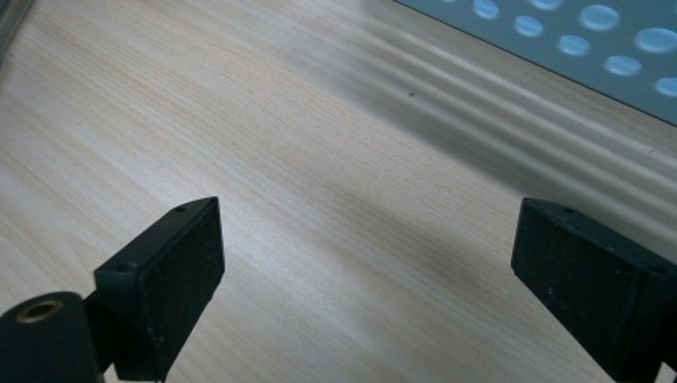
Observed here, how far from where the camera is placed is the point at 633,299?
6.2 centimetres

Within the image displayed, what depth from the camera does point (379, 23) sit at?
0.147m

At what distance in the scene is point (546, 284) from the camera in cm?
8.4

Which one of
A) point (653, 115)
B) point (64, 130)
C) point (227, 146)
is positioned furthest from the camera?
point (64, 130)

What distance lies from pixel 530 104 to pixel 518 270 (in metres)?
0.070

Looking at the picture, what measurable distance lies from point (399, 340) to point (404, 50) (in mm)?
117

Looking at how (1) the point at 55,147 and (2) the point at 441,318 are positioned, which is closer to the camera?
(2) the point at 441,318

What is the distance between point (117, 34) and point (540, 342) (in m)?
0.236

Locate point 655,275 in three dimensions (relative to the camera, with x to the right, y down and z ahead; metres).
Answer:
(0.054, 0.014, 0.059)

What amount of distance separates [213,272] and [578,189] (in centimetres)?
12.7

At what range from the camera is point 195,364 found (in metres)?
0.151

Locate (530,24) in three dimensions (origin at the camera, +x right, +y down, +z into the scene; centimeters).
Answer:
(6.2, -5.3, 11.0)

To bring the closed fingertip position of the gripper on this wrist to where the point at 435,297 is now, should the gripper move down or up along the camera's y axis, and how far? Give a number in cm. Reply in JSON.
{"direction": "down", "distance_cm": 3.4}

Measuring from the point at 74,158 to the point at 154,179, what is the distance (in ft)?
0.163

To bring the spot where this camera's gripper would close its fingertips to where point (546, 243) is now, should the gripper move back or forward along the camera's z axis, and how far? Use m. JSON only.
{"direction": "back", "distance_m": 0.030}

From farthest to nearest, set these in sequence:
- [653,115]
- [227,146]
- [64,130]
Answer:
1. [64,130]
2. [227,146]
3. [653,115]

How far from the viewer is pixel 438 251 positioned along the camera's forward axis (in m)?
0.134

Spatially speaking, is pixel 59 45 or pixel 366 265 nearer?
pixel 366 265

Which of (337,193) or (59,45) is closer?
(337,193)

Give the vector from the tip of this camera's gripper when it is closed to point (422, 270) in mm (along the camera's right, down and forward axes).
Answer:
(24, 24, 22)

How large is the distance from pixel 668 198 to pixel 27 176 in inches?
11.18

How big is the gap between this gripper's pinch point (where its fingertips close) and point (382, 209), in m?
0.029

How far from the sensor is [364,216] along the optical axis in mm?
141

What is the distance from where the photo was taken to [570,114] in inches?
5.03

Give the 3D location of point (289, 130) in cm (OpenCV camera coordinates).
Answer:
(-2.1, -2.7, 15.1)

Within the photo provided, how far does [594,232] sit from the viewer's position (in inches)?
2.87

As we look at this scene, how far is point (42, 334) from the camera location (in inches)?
2.03
